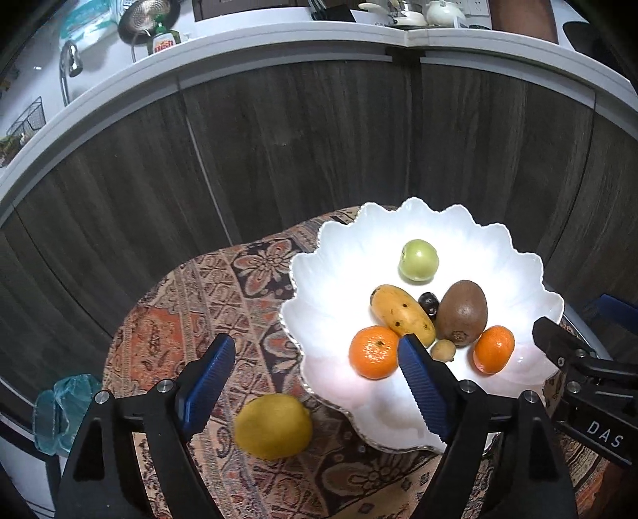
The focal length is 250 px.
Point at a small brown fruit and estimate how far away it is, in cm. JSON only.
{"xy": [444, 350], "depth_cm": 19.3}
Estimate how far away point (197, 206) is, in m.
0.386
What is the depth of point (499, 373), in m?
0.173
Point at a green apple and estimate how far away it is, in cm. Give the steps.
Pixel: (419, 260)
Opposite edges: (413, 282), (425, 240)
Size in pixels = √((425 - 413)² + (282 - 240)²) = 44 px
True size ≈ 4.8 cm
Distance = focal length · true size / size in pixels = 250 · 4.8 / 44 = 27.3 cm
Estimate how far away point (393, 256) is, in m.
0.298
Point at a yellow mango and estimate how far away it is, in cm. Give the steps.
Pixel: (401, 313)
Opposite edges: (393, 331), (415, 299)
Size in pixels = √((415 - 393)² + (331 - 299)²) = 39 px
True size ≈ 3.4 cm
Distance = focal length · true size / size in pixels = 250 · 3.4 / 39 = 21.8 cm
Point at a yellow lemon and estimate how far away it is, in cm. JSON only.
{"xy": [273, 425], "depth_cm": 14.8}
